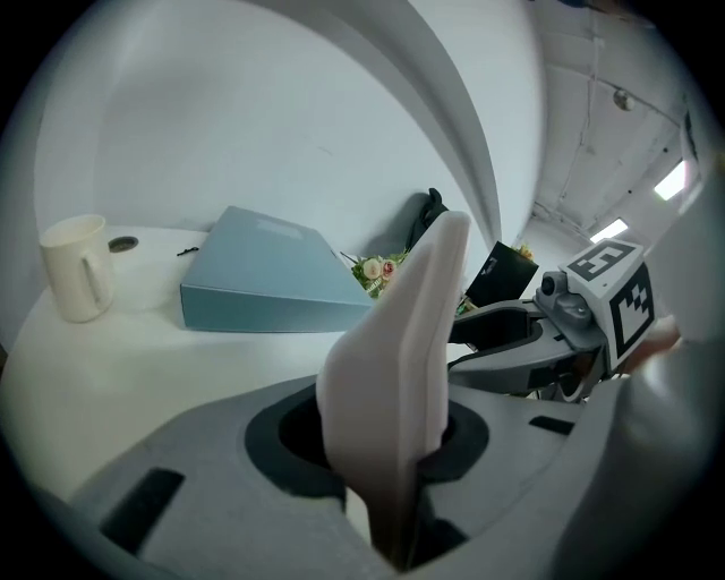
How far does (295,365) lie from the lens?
7.40 inches

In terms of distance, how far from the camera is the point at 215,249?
17.8cm

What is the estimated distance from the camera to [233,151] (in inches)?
10.98

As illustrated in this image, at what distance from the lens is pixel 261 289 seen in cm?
16.9

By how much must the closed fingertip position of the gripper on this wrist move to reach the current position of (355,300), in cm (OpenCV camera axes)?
(-1.9, -3.4, 13.8)

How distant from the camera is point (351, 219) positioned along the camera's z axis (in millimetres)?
610

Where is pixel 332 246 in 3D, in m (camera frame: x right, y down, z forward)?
(-0.115, -0.158, 0.637)

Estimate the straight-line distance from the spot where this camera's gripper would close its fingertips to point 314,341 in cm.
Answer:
14.6

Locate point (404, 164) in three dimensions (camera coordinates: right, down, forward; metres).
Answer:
(0.168, -0.485, 0.578)

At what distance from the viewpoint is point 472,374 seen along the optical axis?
99mm

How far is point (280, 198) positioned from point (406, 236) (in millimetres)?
638

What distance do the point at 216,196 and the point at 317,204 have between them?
0.288 metres

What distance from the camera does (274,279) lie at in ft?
0.640

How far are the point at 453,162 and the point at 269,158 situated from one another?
863 millimetres

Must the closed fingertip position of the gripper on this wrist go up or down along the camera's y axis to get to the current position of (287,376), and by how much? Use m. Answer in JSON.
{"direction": "down", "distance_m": 0.048}

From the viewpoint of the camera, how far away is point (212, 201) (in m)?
0.315

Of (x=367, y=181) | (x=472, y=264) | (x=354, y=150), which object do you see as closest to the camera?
(x=354, y=150)

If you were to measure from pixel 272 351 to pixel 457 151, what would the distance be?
109.2 centimetres

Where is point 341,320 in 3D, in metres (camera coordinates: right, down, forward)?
(-0.032, 0.049, 0.254)

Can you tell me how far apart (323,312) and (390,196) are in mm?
606

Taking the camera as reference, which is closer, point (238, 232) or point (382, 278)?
point (238, 232)

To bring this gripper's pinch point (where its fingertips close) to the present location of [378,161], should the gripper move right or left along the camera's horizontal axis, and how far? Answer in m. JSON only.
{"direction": "right", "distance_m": 0.050}

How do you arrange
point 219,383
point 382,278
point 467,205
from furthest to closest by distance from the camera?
point 467,205, point 382,278, point 219,383

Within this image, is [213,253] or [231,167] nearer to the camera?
[213,253]

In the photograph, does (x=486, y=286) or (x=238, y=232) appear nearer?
(x=238, y=232)

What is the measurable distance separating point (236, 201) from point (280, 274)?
0.334 metres

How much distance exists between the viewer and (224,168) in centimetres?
29.0
